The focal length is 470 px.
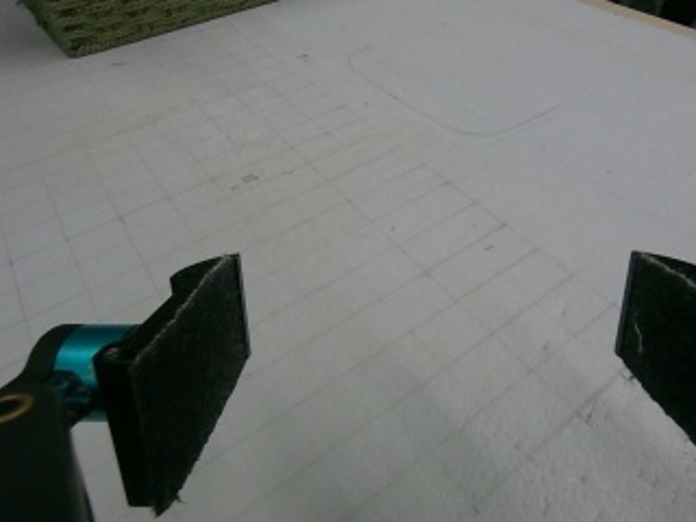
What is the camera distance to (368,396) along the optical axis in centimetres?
16.2

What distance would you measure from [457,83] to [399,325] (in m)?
0.197

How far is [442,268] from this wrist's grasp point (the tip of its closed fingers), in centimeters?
9.1

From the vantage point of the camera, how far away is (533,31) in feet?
1.171

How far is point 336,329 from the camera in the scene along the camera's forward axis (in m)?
0.183

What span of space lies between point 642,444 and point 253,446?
0.124m

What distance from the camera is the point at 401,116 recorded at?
0.931 feet

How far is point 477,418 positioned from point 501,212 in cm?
10.5

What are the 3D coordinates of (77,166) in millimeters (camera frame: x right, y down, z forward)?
(-149, -52, 271)

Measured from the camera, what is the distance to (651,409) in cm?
14.9

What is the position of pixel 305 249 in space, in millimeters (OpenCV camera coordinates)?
(-18, -5, 213)

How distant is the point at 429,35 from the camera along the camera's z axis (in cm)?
36.2

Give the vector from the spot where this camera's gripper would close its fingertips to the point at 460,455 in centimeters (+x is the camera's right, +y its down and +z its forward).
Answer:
(1.8, 5.5, 3.4)

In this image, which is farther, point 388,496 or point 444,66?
point 444,66

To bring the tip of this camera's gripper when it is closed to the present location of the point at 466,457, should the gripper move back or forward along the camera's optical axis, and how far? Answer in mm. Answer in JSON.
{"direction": "forward", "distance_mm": 34}

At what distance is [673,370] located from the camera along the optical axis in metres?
0.080

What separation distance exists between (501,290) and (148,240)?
0.160m

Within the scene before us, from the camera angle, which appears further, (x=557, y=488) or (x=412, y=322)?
(x=412, y=322)

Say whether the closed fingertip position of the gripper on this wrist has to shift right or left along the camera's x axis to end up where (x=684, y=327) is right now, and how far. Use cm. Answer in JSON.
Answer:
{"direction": "right", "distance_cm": 4.1}

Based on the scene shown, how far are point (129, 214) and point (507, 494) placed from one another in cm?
20.7

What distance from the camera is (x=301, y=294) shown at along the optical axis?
0.642 feet

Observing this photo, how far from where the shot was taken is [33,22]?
0.426 meters

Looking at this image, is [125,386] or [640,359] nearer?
[125,386]

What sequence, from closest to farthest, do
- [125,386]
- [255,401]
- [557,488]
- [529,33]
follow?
[125,386] < [557,488] < [255,401] < [529,33]

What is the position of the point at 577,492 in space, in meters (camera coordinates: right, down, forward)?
(0.068, 0.069, 0.135)

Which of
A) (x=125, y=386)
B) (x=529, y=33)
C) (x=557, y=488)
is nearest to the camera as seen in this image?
(x=125, y=386)
